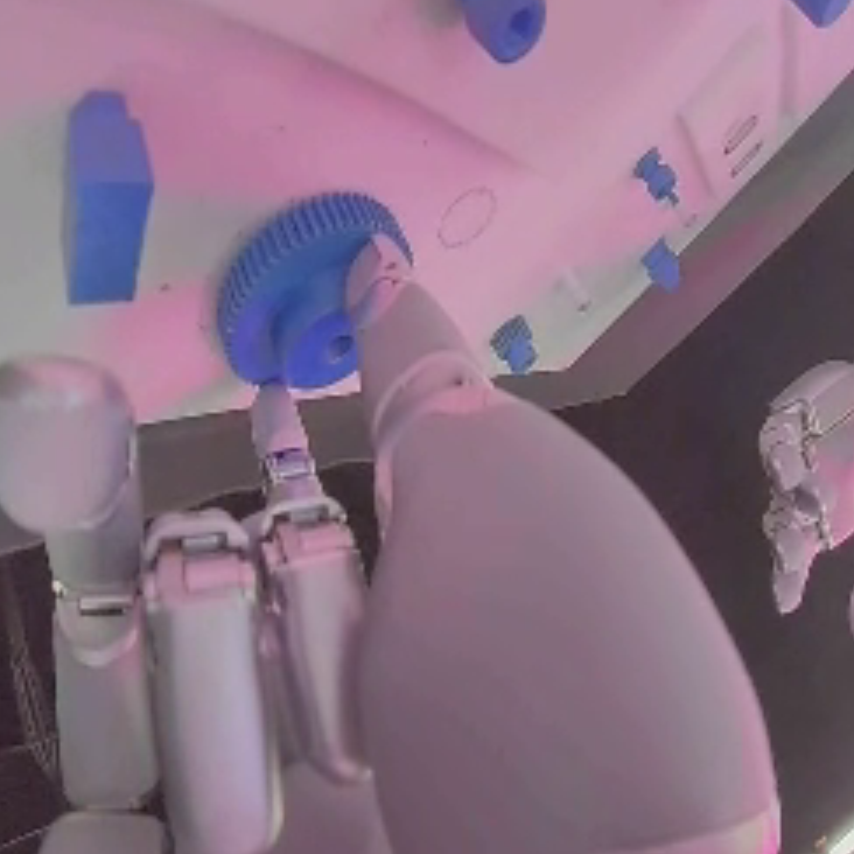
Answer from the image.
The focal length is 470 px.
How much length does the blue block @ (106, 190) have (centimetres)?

Roughly 3.1 cm

